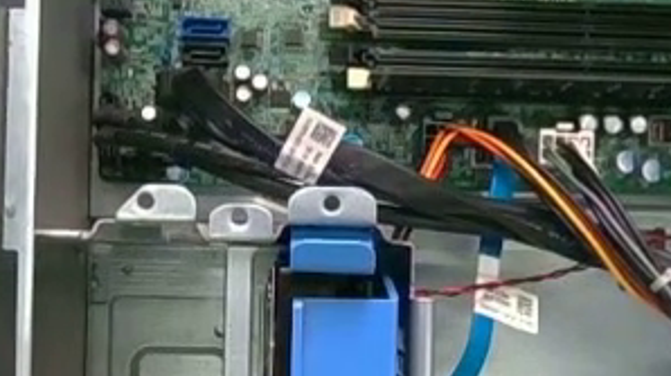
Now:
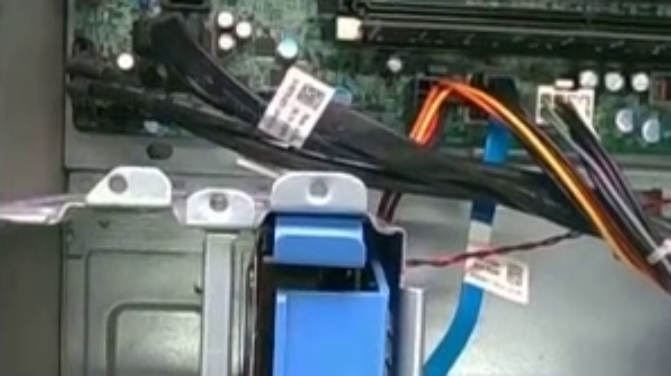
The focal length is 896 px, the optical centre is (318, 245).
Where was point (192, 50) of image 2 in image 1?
[212, 96]
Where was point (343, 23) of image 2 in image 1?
[353, 73]
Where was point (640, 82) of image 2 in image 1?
[638, 124]
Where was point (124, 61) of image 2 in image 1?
[148, 113]
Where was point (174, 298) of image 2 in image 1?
[195, 342]
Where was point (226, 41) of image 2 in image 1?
[243, 93]
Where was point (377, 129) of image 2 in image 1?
[387, 165]
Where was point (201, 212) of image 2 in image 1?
[223, 225]
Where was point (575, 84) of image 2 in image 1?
[575, 126]
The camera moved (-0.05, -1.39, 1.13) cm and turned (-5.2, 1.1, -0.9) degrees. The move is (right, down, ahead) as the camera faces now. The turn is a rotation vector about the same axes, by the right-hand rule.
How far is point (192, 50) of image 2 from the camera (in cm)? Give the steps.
Match in image 1: (212, 96)
Lens distortion: small
Corrected for the turn = (212, 96) rotated by (5.2, -1.1, 0.9) degrees = (195, 9)
Parallax in y = 9 − 50 = -41 px
Pixels from centre = 9 − 245 = -236 px
Depth = (focal length × move down − pixels from centre × move ahead) / parallax = (896 × (-1.39) − (-236) × 1.13) / (-41) = (-1245.44 − (-266.68)) / (-41) = -978.76 / (-41) = 23.9 cm
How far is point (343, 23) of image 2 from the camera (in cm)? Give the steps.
Match in image 1: (353, 73)
Lens distortion: small
Corrected for the turn = (353, 73) rotated by (5.2, -1.1, 0.9) degrees = (340, -12)
Parallax in y = -12 − 23 = -35 px
Pixels from centre = -12 − 245 = -257 px
Depth = (focal length × move down − pixels from centre × move ahead) / parallax = (896 × (-1.39) − (-257) × 1.13) / (-35) = (-1245.44 − (-290.41)) / (-35) = -955.03 / (-35) = 27.3 cm
